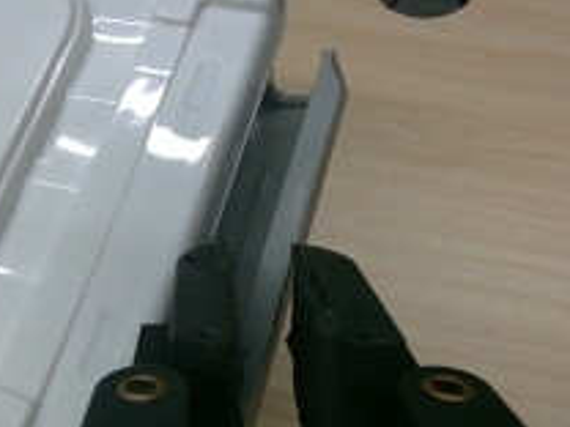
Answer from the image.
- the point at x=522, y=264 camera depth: 24.0 centimeters.
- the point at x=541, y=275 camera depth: 23.7 centimeters.
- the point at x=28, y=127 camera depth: 16.1 centimeters.
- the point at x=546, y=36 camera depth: 29.2 centimeters.
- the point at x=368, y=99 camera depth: 27.9 centimeters.
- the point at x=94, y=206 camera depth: 13.0 centimeters.
